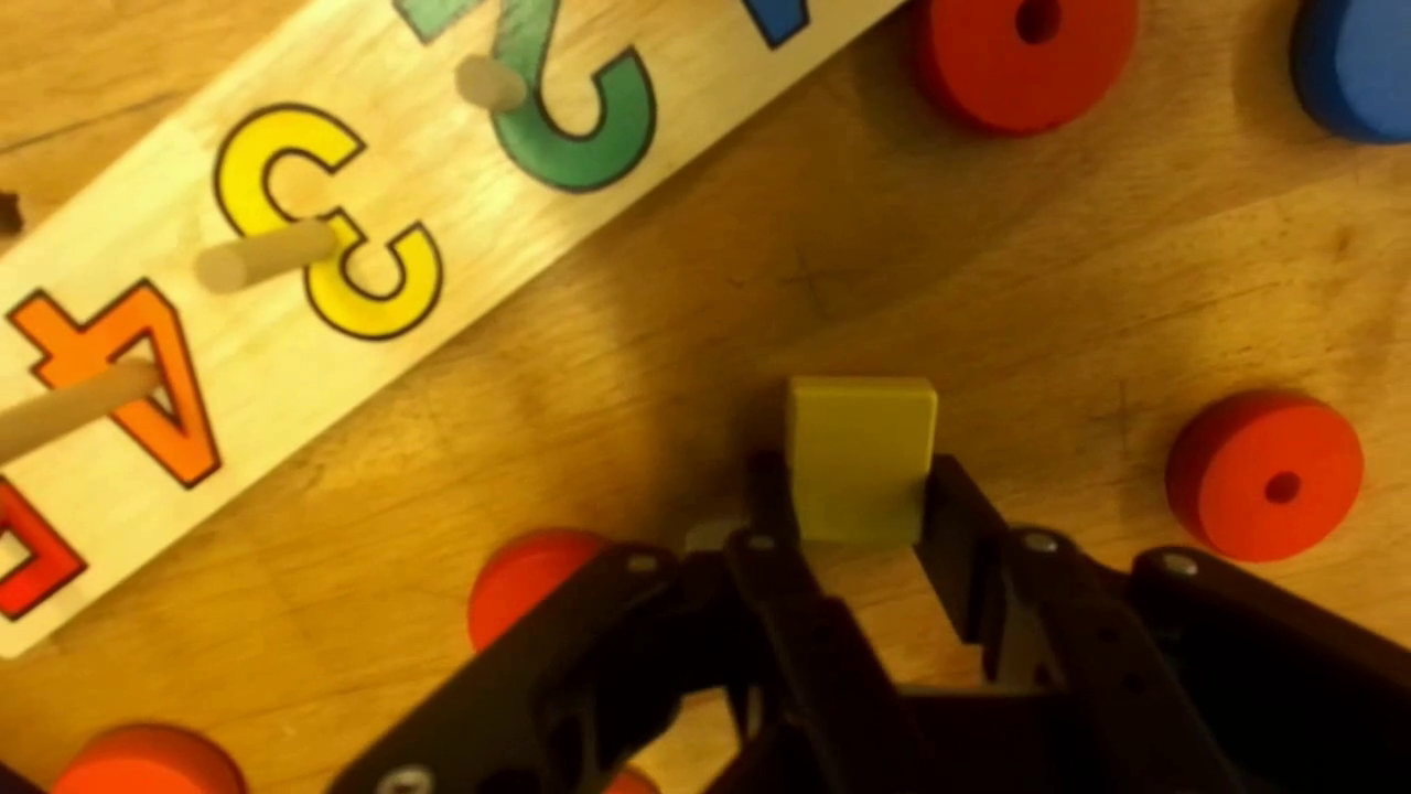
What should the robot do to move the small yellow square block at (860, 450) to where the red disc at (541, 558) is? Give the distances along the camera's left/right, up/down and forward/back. 0.063 metres to the left, 0.023 metres down, 0.013 metres forward
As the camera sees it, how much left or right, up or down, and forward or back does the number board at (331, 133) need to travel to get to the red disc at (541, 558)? 0.027 metres to the right, 0.076 metres down, 0.034 metres forward
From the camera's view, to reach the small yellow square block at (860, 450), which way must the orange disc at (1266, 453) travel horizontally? left
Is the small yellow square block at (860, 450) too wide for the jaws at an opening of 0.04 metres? no
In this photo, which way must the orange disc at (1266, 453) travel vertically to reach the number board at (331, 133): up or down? up
